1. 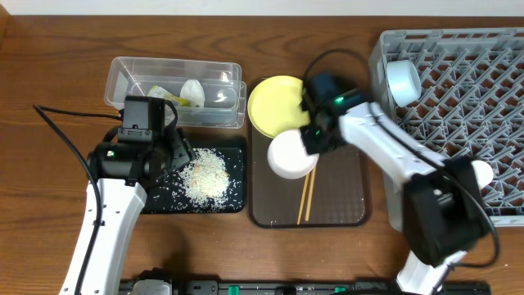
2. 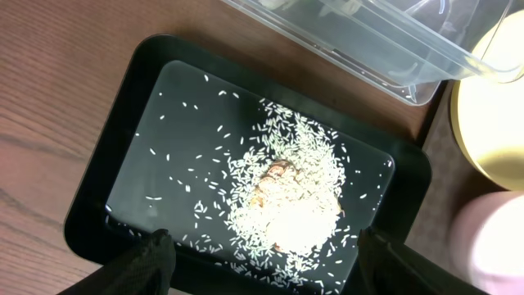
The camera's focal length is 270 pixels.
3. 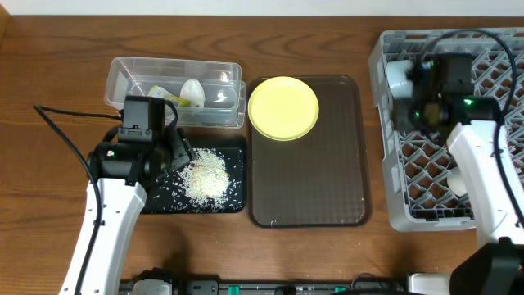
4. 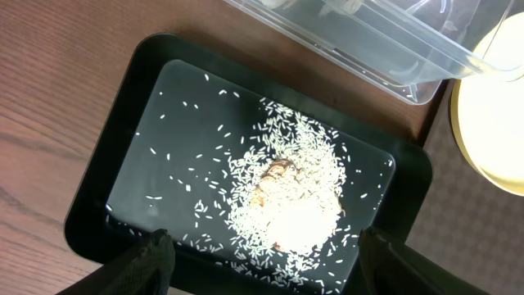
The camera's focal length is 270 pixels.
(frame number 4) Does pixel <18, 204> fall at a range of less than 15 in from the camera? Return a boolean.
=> True
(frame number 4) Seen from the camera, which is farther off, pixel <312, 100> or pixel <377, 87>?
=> Pixel <377, 87>.
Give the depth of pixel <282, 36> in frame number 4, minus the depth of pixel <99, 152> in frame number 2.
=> 1.7 in.
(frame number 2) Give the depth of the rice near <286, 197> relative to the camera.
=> About 10.0 in.
